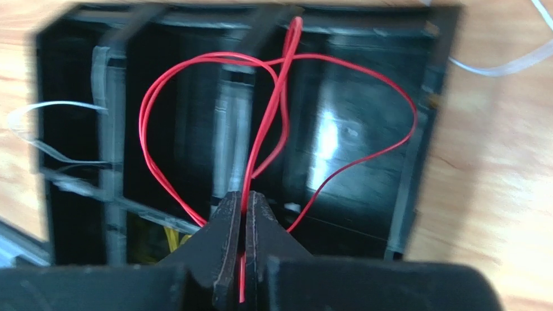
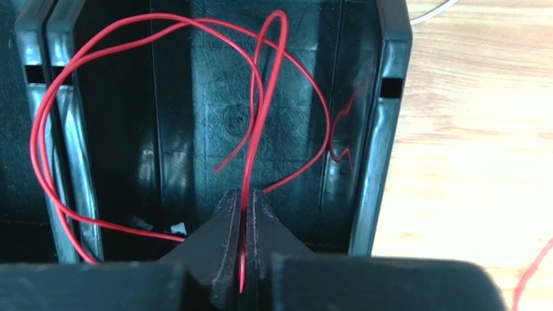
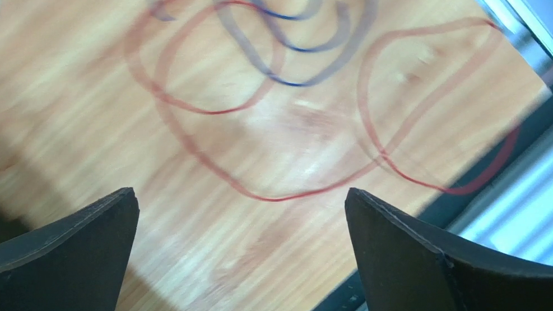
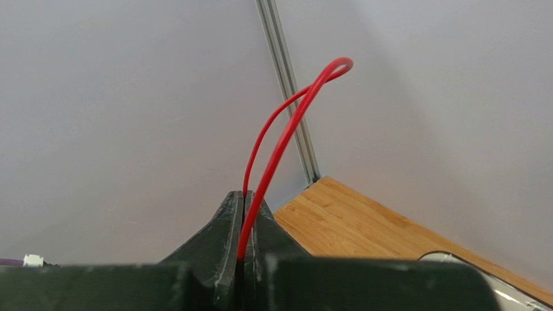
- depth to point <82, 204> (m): 0.743
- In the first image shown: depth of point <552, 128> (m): 0.239
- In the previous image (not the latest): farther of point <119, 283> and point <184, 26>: point <184, 26>
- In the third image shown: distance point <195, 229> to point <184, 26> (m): 0.157
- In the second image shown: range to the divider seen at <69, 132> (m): 0.126
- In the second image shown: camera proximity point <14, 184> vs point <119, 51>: point <119, 51>
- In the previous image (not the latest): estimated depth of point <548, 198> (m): 0.307
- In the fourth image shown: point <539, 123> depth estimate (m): 0.511
